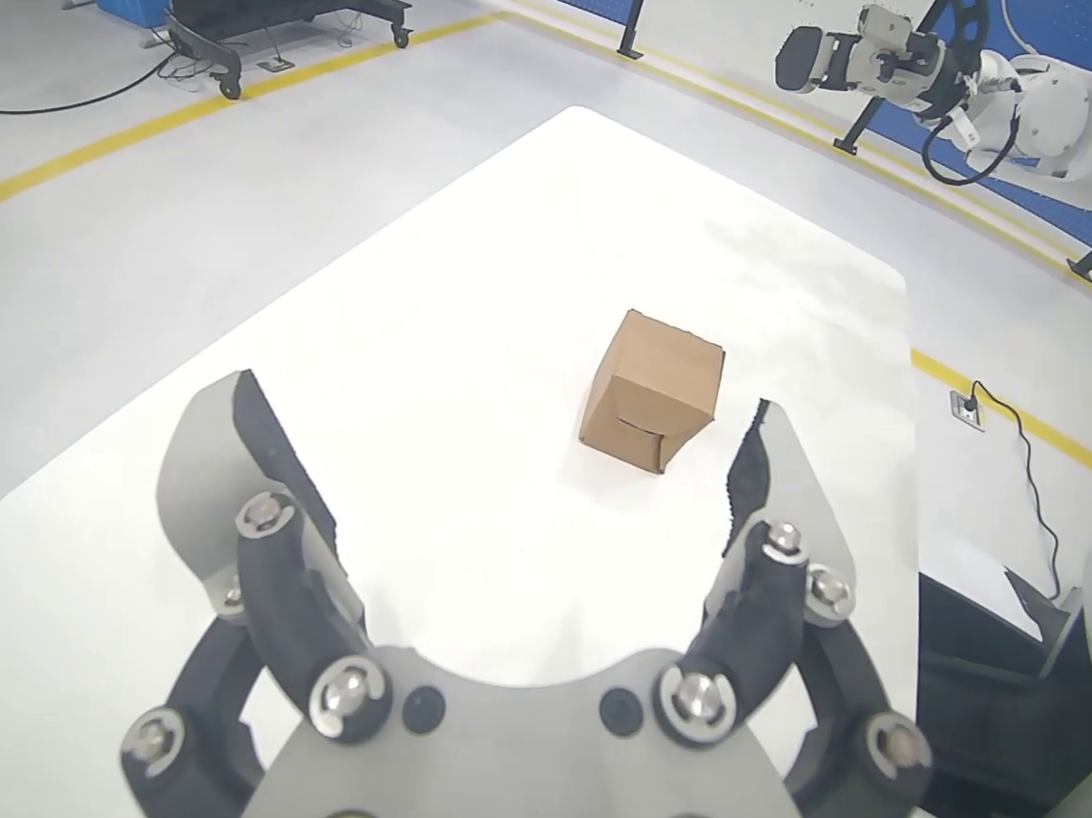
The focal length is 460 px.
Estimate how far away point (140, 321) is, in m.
1.07
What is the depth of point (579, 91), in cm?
234.8
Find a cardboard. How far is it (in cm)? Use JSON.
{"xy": [655, 381], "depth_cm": 32.2}
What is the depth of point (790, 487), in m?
0.10
